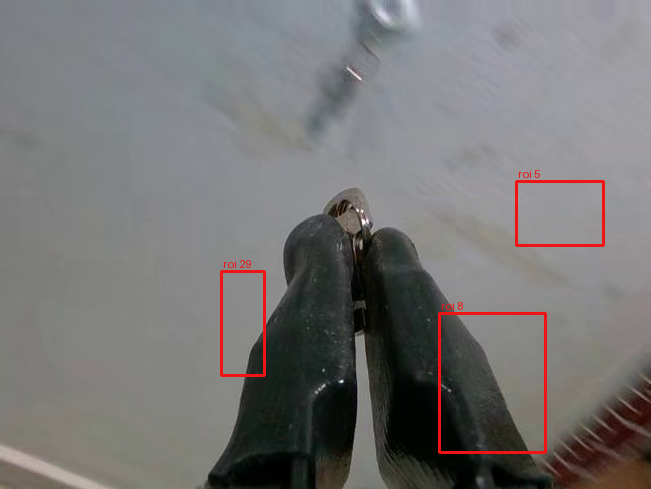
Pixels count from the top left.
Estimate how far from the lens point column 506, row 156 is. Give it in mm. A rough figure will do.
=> 426 millimetres
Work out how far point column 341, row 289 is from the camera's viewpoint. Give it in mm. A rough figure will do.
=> 73 millimetres
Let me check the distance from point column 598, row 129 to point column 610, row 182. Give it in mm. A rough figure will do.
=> 57 millimetres
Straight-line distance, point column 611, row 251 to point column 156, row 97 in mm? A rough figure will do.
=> 517 millimetres
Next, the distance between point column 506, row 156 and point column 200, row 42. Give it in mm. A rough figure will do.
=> 331 millimetres
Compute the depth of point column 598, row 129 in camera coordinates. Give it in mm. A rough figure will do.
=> 408 millimetres
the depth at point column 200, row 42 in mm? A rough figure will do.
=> 421 millimetres
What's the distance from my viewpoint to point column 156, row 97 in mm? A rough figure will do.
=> 446 millimetres
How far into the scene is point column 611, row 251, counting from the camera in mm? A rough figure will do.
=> 449 millimetres
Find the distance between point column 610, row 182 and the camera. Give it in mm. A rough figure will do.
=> 424 millimetres
